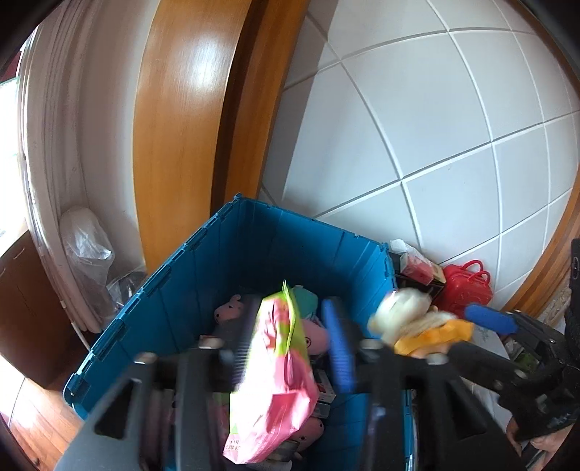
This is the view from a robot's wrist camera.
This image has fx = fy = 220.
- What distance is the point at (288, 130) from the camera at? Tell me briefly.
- The camera is 61 centimetres from the point at (288, 130).
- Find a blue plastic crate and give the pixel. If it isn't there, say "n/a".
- (174, 261)
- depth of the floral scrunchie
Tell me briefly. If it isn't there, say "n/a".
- n/a
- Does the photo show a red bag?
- yep
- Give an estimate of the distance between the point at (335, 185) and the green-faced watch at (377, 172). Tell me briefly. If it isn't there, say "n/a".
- n/a
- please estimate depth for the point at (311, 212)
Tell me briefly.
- Somewhere near 77 centimetres.
